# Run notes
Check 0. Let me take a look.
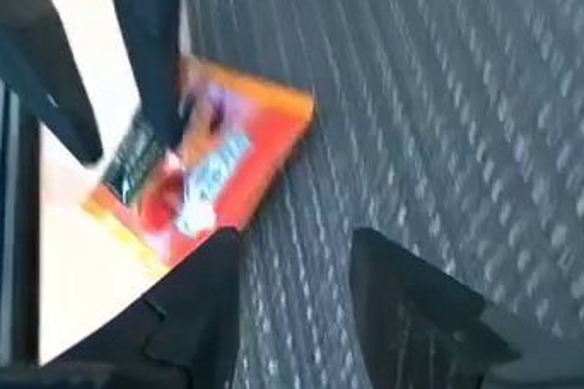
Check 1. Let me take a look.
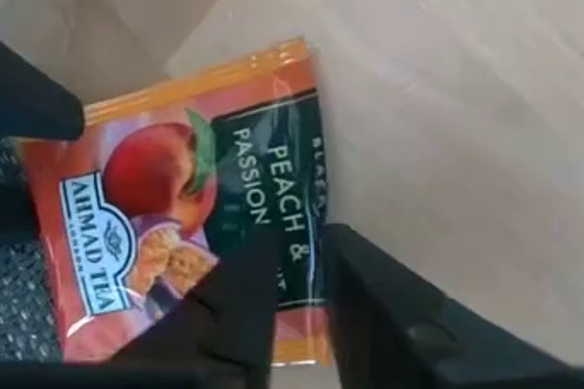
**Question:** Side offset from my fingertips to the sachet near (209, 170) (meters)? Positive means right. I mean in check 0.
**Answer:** -0.023

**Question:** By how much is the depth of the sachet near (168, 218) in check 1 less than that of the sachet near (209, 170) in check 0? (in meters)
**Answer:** 0.052

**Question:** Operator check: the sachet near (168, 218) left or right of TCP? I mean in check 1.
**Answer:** left

